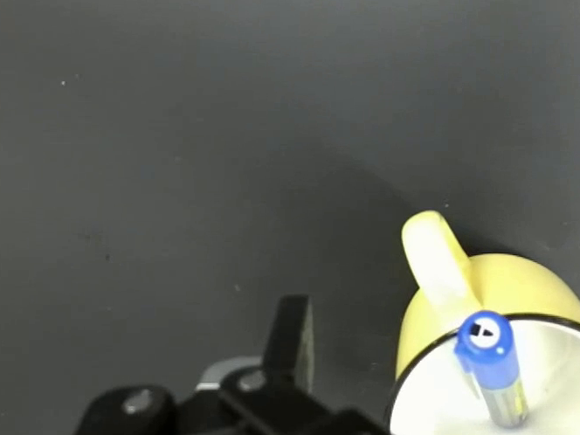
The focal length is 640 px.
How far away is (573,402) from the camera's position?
0.22 meters

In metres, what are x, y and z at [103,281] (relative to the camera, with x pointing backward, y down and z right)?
(-0.332, 0.032, -0.092)

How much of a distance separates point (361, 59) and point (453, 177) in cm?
6.6

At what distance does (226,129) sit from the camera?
0.982ft

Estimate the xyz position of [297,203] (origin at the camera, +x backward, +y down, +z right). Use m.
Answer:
(-0.302, -0.007, 0.004)

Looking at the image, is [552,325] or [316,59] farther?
[316,59]

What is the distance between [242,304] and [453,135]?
0.13m

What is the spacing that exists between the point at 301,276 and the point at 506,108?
123mm

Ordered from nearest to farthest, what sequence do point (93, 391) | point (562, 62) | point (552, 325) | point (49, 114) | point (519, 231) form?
point (552, 325) < point (562, 62) < point (519, 231) < point (49, 114) < point (93, 391)

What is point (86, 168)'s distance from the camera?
0.32 metres

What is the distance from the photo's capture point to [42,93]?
1.022ft

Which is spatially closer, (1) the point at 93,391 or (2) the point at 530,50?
(2) the point at 530,50

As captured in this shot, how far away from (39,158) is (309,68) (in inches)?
5.34

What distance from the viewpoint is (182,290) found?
12.79 inches

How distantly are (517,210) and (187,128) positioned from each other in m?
0.15

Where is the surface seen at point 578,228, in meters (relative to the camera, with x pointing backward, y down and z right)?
(-0.279, 0.005, 0.131)

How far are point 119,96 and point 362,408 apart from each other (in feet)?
0.63

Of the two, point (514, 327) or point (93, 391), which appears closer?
point (514, 327)

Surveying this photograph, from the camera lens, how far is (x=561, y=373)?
8.65 inches

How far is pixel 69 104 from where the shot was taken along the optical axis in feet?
1.02

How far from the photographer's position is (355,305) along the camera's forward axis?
31.0cm

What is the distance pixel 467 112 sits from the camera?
0.28 m

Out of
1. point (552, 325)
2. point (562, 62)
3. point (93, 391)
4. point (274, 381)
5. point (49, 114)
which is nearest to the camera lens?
point (274, 381)
